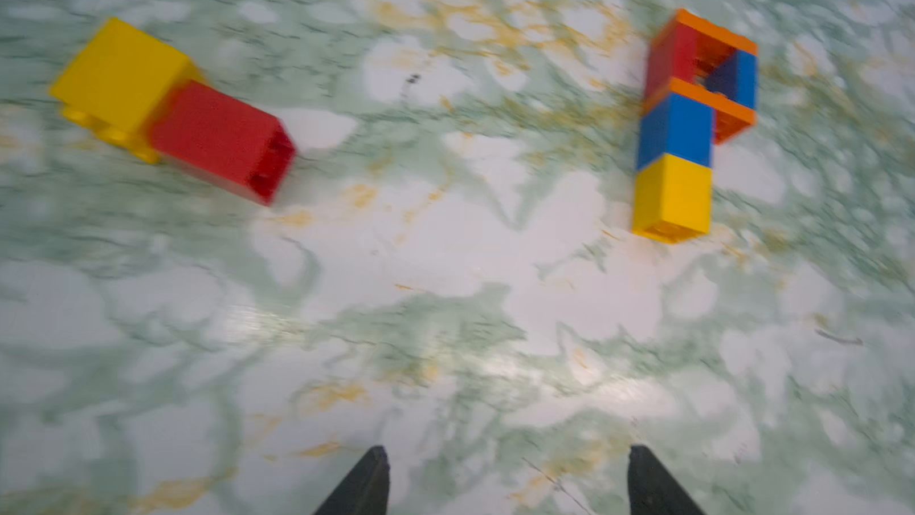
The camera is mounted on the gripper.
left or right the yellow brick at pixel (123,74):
left
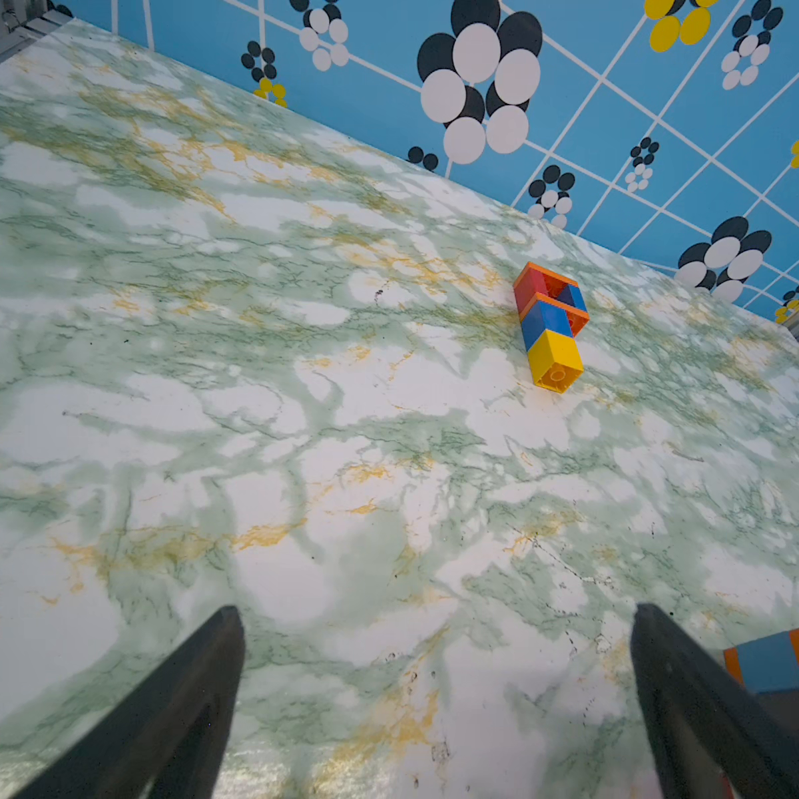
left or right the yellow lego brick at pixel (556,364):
right
